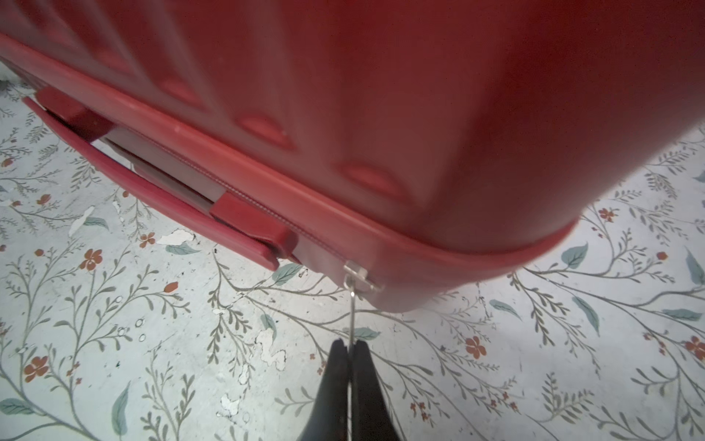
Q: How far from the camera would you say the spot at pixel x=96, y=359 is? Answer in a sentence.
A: It's about 0.183 meters away.
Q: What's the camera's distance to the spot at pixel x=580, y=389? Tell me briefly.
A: Looks like 0.171 meters.
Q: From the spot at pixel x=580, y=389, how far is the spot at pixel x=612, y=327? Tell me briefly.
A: Just about 0.056 meters.
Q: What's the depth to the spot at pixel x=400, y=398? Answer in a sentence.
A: The camera is 0.170 meters from the spot at pixel x=400, y=398.
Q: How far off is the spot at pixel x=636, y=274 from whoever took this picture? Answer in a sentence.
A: That's 0.206 meters.
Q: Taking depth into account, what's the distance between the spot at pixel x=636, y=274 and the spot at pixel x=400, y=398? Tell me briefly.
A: Just about 0.221 meters.
